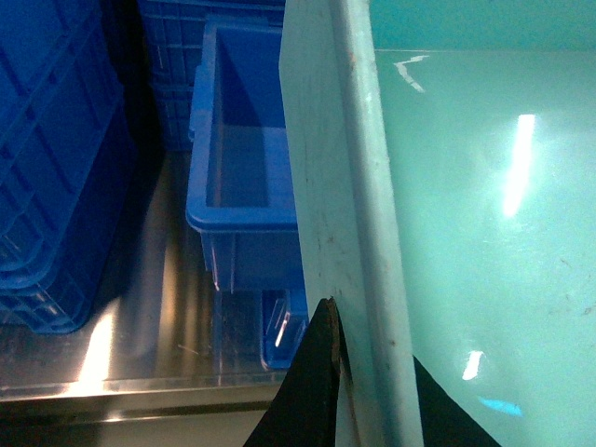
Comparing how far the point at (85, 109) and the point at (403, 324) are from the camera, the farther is the point at (85, 109).
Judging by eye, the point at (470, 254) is seven inches from the camera.
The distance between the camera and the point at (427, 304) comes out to six inches.
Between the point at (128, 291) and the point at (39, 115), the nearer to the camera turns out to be the point at (39, 115).
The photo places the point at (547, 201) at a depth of seven inches.
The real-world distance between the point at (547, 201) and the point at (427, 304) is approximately three inches.
